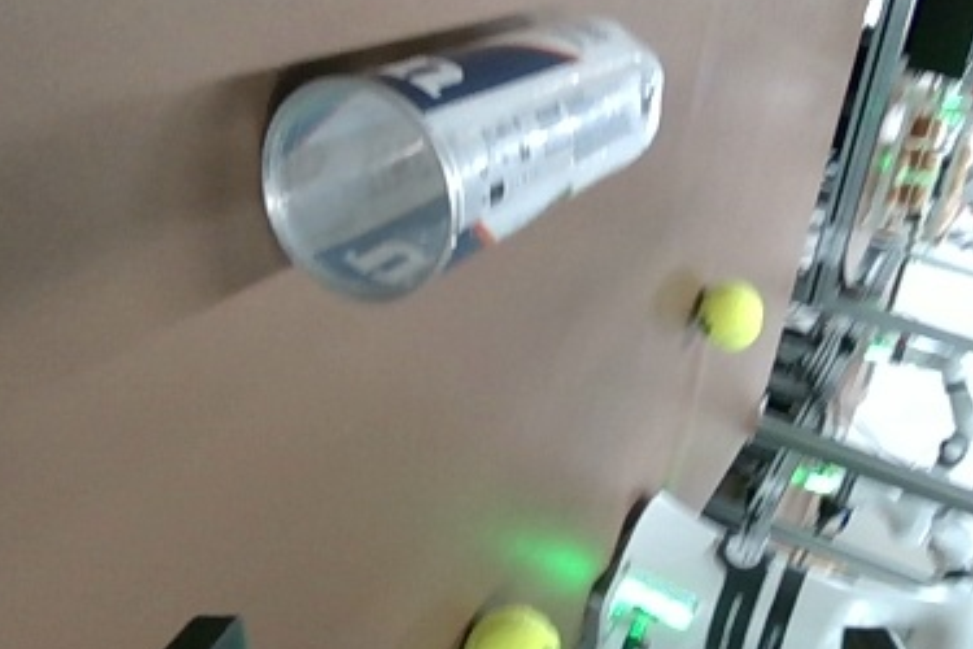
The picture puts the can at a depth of 33 centimeters.
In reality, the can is 7 centimeters wide.
